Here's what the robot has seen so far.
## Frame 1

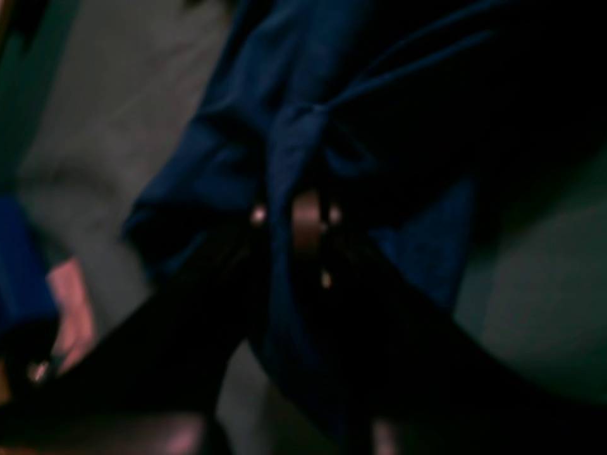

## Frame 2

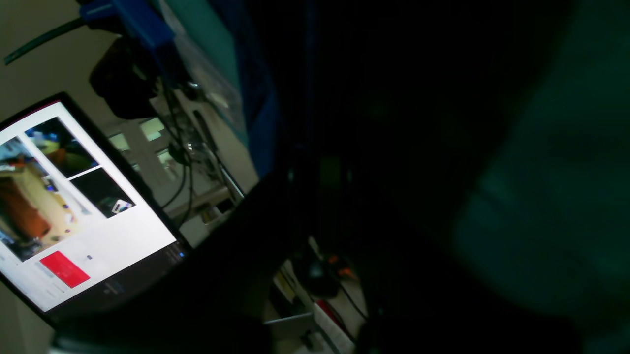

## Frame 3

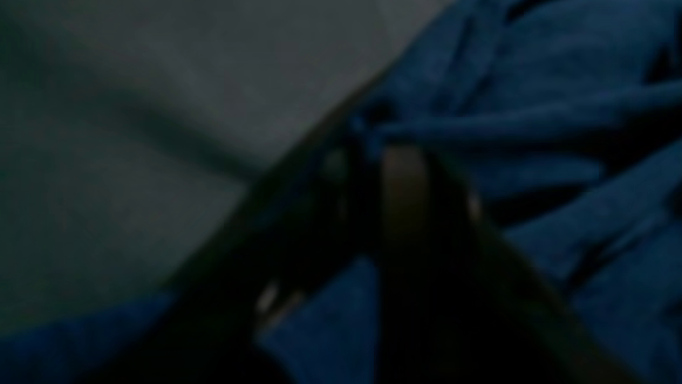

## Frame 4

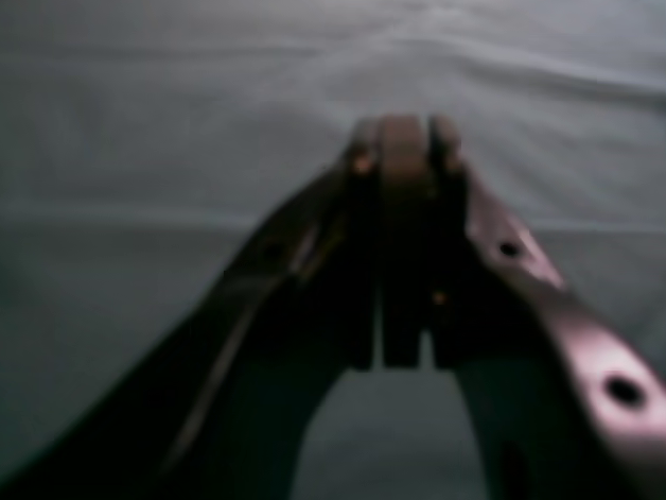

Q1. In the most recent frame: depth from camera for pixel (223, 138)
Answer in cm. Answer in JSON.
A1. {"result_cm": 32.0}

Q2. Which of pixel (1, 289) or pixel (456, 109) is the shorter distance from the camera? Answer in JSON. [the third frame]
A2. {"result": "pixel (1, 289)"}

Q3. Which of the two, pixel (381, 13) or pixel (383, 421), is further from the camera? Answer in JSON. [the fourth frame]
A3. {"result": "pixel (381, 13)"}

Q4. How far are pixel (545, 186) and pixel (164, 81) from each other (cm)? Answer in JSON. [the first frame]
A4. {"result_cm": 20.4}

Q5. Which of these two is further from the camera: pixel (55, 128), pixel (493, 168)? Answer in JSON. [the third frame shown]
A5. {"result": "pixel (493, 168)"}

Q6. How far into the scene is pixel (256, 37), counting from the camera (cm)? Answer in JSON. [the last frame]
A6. {"result_cm": 36.7}

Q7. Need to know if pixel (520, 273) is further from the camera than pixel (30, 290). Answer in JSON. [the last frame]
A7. {"result": false}

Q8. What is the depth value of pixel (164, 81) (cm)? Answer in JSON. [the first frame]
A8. {"result_cm": 20.8}

